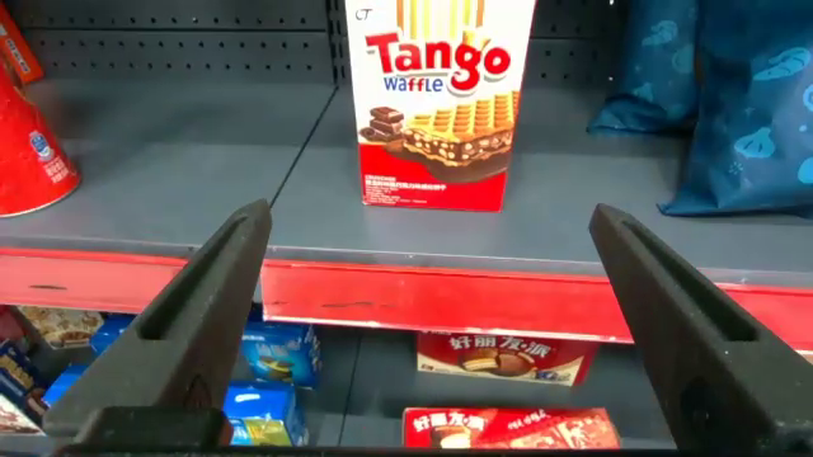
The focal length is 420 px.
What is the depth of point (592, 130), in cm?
39.8
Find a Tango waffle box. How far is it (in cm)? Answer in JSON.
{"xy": [438, 50], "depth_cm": 24.8}
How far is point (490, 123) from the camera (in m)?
0.280
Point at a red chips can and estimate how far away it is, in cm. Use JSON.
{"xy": [38, 172], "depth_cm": 30.0}
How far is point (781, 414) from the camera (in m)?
0.061
